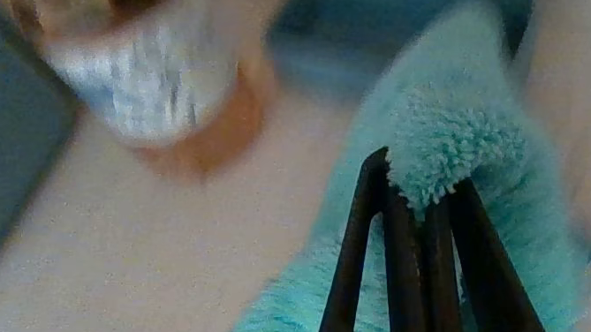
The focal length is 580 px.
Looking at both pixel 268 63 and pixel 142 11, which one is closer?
pixel 142 11

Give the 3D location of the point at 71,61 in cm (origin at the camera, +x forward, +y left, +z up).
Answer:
(20.6, 7.5, 3.5)

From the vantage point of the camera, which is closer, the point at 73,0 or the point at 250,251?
the point at 73,0

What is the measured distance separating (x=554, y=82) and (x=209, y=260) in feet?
0.559

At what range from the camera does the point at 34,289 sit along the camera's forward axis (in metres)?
0.266

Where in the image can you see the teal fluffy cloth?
(465, 135)

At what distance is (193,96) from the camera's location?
0.761 ft

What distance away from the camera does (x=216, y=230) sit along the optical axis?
0.256m

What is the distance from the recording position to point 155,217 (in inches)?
10.59

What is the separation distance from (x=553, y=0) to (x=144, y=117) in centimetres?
18.0

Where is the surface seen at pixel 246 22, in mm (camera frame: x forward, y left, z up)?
(321, 25, 78)

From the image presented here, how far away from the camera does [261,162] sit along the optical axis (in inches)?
10.59

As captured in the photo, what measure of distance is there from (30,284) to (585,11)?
0.274 meters

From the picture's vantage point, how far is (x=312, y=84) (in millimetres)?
271

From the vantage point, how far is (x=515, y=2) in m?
0.232

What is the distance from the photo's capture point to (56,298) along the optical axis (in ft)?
0.853

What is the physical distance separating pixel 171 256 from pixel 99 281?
3.4cm
